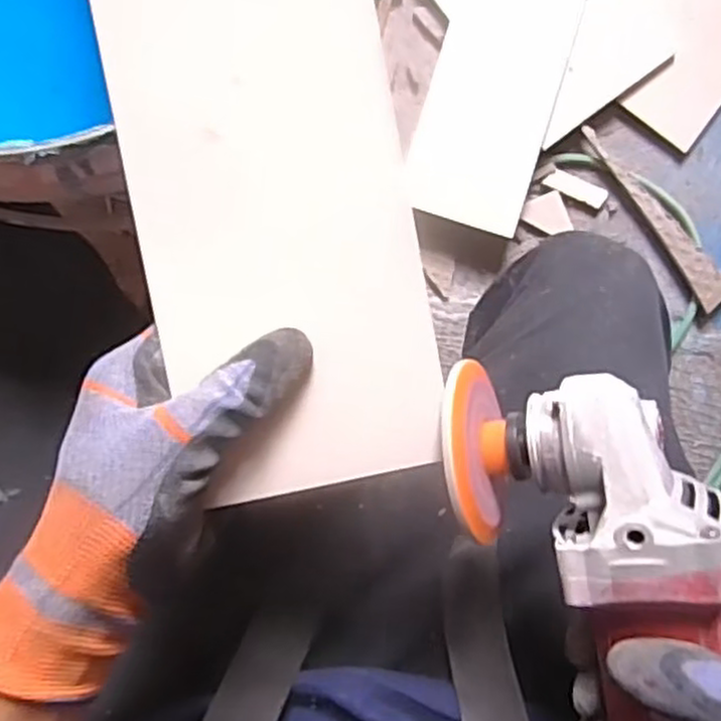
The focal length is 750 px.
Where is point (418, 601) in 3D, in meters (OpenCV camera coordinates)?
(0.034, 0.128, 0.410)

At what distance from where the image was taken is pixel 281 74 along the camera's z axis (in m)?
0.299

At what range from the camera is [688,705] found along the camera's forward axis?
262 mm

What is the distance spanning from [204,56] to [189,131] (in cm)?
3.0

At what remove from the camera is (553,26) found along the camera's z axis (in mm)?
612

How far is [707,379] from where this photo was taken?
65.8cm

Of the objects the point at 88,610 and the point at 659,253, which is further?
the point at 659,253

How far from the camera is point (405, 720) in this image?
36.1 centimetres

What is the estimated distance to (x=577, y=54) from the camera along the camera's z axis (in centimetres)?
61.4

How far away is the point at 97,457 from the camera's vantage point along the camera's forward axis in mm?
283

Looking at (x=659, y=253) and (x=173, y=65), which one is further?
(x=659, y=253)

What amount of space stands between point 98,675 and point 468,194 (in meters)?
0.455

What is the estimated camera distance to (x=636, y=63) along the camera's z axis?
2.027 ft

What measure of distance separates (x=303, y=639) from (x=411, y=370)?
164 millimetres

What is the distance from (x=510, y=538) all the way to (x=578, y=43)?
443 mm

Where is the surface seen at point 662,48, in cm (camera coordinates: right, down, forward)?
(26.6, -27.4, 61.6)

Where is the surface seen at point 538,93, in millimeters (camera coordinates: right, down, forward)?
(154, -229, 615)

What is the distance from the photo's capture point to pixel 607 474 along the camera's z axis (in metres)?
0.279

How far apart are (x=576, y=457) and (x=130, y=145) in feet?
0.688

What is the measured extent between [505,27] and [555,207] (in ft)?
0.521
